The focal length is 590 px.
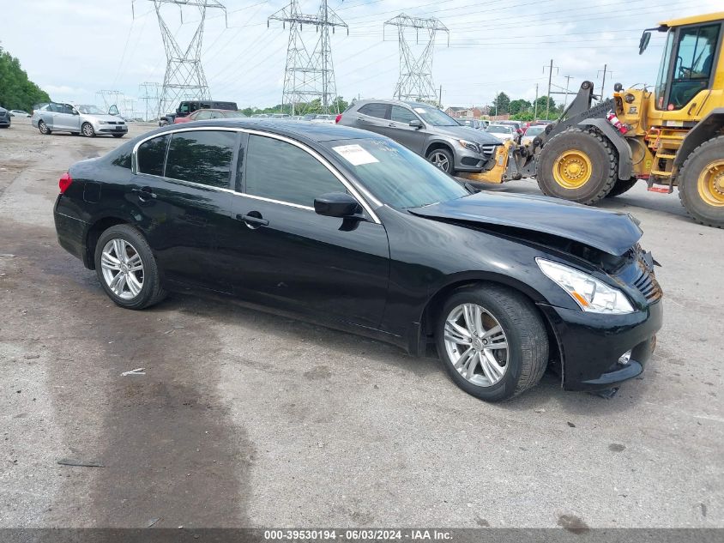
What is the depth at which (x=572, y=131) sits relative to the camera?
36.1 ft

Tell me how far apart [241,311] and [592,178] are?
7964mm

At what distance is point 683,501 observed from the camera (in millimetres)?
2749

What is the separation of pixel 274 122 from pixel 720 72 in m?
8.47

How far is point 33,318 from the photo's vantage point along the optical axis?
481 cm

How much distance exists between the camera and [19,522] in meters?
2.55

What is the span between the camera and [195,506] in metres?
2.68

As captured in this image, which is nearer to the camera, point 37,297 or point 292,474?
point 292,474

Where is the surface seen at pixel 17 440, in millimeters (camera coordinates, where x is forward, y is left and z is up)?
(3150, 1826, -896)

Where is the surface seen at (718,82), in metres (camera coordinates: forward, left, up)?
(9.75, -5.85, 3.10)

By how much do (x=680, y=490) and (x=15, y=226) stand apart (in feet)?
26.3

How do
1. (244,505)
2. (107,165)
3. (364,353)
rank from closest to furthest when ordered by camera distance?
(244,505) → (364,353) → (107,165)

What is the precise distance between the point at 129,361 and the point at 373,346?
173cm

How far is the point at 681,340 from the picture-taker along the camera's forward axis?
464 centimetres

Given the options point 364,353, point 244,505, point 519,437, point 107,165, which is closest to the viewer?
point 244,505

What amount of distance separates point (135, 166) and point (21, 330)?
1.56m

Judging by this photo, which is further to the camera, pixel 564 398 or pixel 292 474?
pixel 564 398

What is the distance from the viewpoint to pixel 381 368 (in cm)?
407

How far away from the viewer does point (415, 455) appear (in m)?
3.10

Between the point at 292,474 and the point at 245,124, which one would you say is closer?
the point at 292,474

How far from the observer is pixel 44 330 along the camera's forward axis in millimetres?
4588

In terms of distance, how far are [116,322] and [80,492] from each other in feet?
7.40

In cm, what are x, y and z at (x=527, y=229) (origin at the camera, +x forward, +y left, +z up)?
(357, -99, 25)
